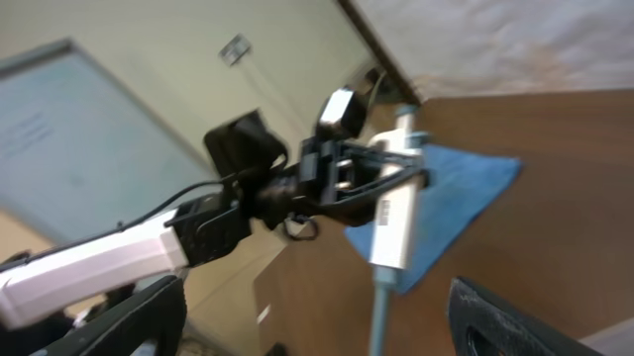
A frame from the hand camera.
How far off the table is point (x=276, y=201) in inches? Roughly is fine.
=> 12 in
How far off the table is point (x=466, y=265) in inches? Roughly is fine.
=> 0 in
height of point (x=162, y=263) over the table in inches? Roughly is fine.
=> 14 in
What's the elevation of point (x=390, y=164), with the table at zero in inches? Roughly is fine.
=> 11 in
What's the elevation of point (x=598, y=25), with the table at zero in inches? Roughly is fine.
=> 4 in
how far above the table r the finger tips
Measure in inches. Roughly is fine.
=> 14 in
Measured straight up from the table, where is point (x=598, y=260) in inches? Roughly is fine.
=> 0 in
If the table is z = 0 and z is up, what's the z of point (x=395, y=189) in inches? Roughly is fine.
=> 10 in
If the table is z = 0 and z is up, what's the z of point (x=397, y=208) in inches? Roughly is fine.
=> 10 in
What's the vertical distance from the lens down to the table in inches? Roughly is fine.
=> 16 in
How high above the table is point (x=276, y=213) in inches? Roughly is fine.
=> 12 in
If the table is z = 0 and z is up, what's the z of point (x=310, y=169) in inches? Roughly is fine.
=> 13 in
